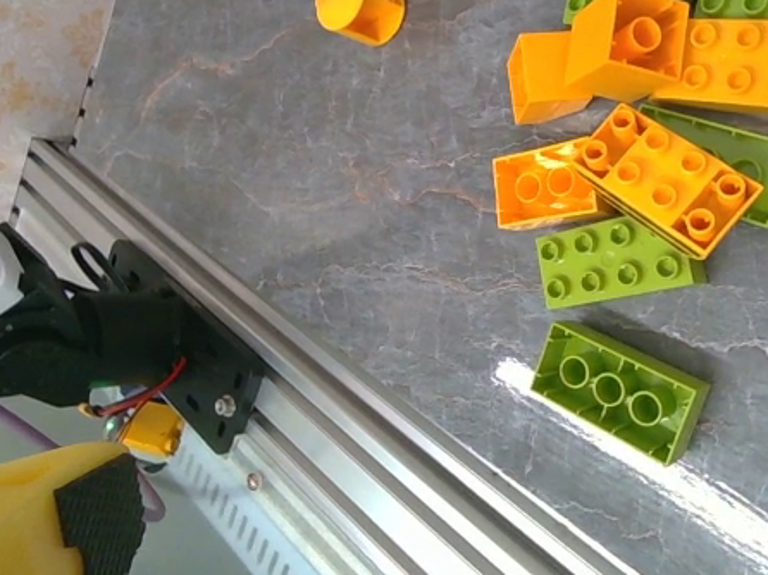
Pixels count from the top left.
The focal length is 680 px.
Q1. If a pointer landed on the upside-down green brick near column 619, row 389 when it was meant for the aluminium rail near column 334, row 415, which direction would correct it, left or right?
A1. left

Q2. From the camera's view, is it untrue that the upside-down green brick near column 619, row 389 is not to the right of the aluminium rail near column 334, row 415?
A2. yes

